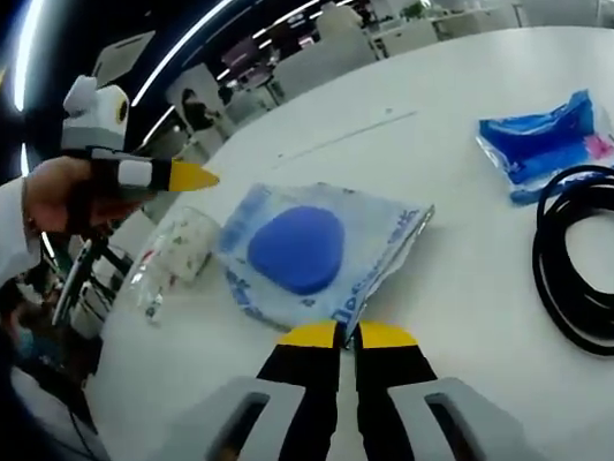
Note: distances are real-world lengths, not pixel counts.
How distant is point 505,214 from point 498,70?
33.5 centimetres

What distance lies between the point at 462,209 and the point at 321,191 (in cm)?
12.7

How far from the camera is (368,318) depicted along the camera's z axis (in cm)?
13.5

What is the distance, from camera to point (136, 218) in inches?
66.99

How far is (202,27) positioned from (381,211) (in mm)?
5011

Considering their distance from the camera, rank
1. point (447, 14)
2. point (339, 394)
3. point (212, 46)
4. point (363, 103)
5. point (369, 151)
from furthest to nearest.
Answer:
point (212, 46) → point (447, 14) → point (363, 103) → point (369, 151) → point (339, 394)

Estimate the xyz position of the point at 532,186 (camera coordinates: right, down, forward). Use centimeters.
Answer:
(14.9, -2.7, 10.9)

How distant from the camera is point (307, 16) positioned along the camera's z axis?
2261mm

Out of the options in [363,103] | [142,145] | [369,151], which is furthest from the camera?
[142,145]

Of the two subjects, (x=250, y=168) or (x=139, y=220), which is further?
(x=139, y=220)

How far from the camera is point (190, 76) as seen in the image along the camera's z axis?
12.694ft

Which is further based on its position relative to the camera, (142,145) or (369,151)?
(142,145)

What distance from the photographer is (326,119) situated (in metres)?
0.439

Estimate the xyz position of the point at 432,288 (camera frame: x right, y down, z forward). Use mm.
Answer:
(70, 35, 123)

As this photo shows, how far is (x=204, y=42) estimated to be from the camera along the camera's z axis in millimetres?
3462

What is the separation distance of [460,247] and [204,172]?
0.743 ft

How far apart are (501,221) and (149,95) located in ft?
19.526

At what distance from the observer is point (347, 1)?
317.7 cm

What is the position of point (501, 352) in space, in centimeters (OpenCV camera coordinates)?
(8.8, 6.1, 7.7)

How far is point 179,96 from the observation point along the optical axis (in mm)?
4043

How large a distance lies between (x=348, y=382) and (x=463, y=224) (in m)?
0.121

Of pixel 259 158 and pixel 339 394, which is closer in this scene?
pixel 339 394

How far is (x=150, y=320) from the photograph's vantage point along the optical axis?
0.287m
